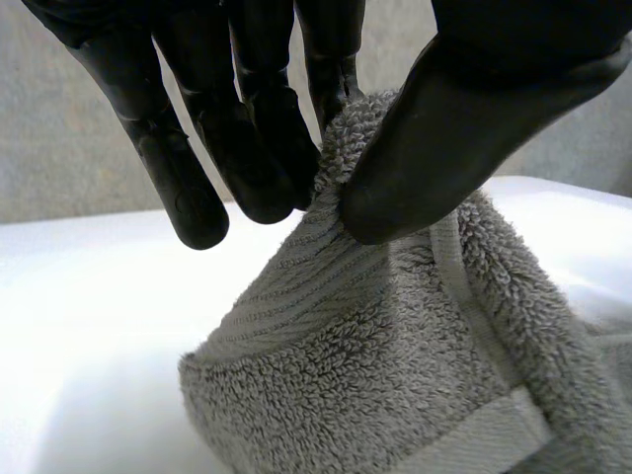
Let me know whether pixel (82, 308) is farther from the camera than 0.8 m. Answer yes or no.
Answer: No.
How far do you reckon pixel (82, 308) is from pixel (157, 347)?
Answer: ~0.108 m.
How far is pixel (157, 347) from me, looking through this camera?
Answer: ~0.292 m.
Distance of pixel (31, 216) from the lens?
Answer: ~0.595 m.
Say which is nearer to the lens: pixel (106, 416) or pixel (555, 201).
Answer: Pixel (106, 416).
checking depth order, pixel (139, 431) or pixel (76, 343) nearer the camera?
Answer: Pixel (139, 431).
